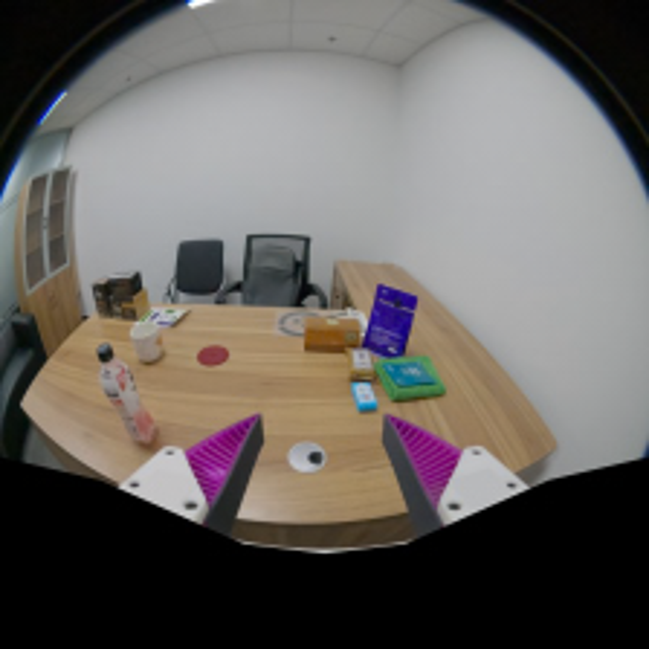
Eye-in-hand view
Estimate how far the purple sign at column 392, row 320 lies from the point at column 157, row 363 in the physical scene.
about 65.6 cm
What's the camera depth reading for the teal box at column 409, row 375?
about 59.0 cm
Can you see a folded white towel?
no
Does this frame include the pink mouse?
no
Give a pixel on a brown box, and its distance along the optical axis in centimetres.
column 331, row 331, 67.8 cm
